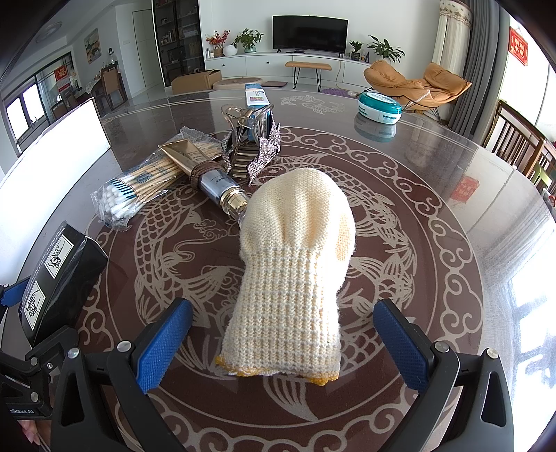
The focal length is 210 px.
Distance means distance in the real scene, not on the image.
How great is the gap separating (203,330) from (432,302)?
0.145 m

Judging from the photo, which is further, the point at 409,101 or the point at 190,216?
the point at 409,101

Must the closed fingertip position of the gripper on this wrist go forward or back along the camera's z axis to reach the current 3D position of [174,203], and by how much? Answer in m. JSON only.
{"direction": "forward", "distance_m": 0.035}

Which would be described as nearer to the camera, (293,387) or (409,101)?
(293,387)

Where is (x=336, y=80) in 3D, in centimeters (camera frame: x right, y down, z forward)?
(64.1, -183.4, 191.4)

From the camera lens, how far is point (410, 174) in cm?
19.2

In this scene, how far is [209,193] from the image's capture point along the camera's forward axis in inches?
5.69

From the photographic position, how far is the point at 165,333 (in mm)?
79

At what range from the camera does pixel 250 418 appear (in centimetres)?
7.8

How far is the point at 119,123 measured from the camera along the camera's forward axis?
33.4 cm

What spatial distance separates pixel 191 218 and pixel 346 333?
13.3cm

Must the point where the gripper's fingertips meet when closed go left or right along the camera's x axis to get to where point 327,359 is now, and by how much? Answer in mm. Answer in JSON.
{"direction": "right", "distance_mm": 17}

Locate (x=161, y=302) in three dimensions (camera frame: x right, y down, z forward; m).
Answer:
(-0.075, 0.040, 0.114)

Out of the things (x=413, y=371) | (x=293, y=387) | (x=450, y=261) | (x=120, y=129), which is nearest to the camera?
(x=413, y=371)

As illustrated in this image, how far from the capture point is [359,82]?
6.116 feet

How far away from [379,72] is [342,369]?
2.075 meters

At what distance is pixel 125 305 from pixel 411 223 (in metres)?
0.222

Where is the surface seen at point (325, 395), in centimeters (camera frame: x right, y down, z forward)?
(2.2, 7.9, 8.6)

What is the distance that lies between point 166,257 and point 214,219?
4.5 cm

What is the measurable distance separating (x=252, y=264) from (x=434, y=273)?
0.128 metres

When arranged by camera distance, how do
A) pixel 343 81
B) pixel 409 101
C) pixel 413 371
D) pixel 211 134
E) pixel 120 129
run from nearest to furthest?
pixel 413 371 < pixel 211 134 < pixel 120 129 < pixel 409 101 < pixel 343 81

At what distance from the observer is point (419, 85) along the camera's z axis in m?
0.954

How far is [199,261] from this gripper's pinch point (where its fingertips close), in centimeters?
5.9

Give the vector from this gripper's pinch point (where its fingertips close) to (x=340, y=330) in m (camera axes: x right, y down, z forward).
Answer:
(0.031, 0.014, -0.023)

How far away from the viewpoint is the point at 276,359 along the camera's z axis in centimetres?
7.4

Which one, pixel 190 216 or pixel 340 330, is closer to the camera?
pixel 340 330

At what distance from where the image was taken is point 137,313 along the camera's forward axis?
4.26 inches
